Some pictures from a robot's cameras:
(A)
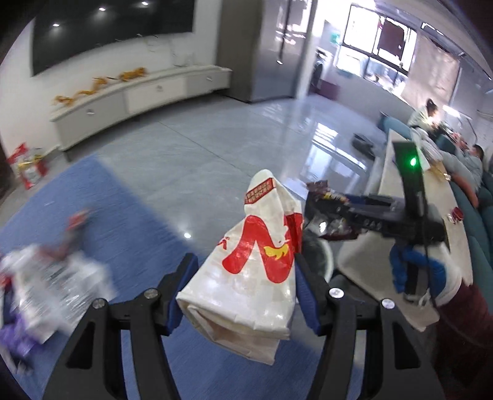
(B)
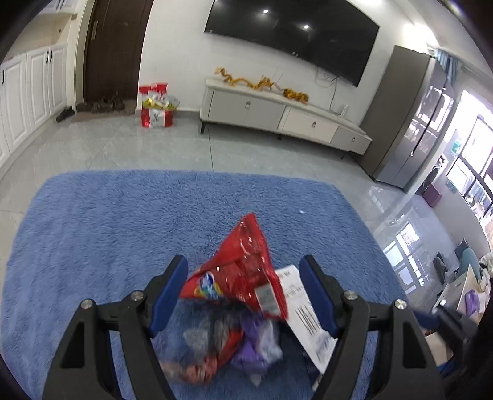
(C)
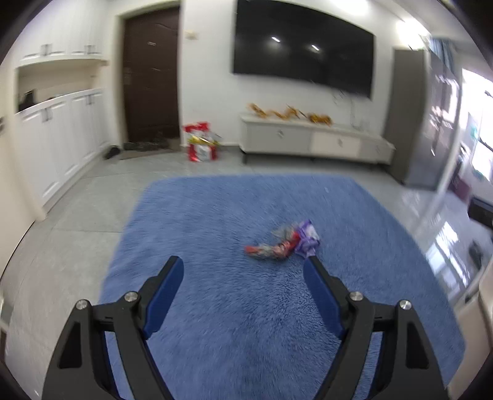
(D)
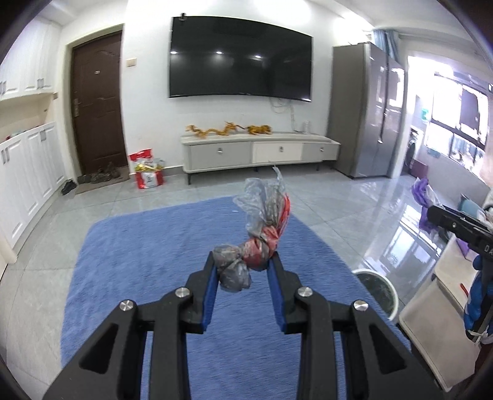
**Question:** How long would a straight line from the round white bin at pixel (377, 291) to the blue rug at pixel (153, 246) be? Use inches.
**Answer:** 30.4 inches

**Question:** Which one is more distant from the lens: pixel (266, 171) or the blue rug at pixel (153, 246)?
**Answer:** Pixel (266, 171)

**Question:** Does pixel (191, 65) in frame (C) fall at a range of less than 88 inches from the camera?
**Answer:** Yes

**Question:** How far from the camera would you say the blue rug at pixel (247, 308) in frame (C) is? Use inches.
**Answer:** 7.9 inches

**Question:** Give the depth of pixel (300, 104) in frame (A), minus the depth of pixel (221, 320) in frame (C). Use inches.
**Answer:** 81.0 inches

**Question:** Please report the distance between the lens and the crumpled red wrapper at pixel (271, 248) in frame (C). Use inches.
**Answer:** 10.7 inches

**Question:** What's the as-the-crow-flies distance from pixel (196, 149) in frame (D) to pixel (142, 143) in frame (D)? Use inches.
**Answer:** 24.0 inches

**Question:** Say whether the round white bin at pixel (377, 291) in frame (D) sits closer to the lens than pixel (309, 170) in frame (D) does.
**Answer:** Yes

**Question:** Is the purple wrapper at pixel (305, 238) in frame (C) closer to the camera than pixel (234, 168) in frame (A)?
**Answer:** Yes

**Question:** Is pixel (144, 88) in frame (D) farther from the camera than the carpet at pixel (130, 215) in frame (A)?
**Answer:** Yes

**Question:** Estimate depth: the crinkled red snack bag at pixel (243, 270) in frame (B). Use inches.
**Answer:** 5.1 inches

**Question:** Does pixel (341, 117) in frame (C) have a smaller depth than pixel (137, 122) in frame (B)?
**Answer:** No

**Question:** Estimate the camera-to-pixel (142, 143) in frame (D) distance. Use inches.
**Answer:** 63.4 inches

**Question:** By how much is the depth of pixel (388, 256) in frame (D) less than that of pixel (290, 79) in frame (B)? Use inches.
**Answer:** 17.5 inches

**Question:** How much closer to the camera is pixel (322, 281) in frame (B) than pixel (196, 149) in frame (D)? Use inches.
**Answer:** 58.6 inches

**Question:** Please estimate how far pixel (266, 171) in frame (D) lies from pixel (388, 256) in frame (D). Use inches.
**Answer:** 59.0 inches

